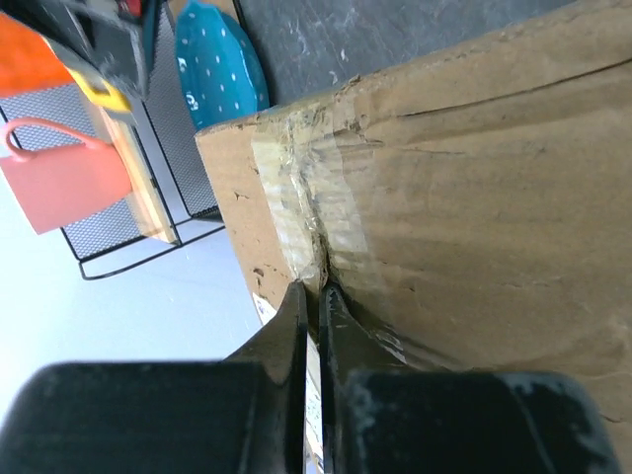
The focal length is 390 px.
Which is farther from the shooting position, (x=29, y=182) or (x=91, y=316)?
(x=91, y=316)

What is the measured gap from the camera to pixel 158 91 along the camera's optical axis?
21.95 inches

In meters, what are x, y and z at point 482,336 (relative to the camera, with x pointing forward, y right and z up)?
(0.088, 0.037, -0.022)

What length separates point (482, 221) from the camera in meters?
0.08

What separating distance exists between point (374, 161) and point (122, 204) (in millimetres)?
506

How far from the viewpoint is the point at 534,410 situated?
3.1 centimetres

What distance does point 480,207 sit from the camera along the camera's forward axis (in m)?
0.08

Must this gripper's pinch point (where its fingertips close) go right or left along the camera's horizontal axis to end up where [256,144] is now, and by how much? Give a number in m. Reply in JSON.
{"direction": "left", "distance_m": 0.021}

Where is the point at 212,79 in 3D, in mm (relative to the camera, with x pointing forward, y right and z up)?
(487, -138, 201)

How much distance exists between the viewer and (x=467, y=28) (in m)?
0.25

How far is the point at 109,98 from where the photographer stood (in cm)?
23.1

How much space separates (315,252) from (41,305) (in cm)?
57.6

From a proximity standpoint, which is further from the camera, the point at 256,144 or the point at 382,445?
the point at 256,144

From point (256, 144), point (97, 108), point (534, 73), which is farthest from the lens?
point (97, 108)

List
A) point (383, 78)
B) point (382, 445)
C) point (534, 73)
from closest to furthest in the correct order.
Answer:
point (382, 445)
point (534, 73)
point (383, 78)

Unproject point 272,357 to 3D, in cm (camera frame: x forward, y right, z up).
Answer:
(7.7, -1.0, -2.4)

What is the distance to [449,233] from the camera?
85 mm

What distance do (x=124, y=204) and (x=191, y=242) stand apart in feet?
0.49

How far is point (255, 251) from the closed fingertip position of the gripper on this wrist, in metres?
0.04

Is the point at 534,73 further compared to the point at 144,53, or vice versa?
the point at 144,53

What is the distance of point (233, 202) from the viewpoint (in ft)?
0.59

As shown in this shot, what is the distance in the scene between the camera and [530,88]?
0.06m

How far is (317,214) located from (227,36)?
382 millimetres

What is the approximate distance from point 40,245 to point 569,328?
25.12 inches

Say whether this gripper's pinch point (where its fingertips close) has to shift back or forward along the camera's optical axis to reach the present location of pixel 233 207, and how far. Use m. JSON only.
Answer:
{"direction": "forward", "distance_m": 0.033}

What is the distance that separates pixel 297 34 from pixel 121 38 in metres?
0.25

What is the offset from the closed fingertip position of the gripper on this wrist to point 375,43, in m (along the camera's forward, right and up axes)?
(0.158, 0.045, 0.174)
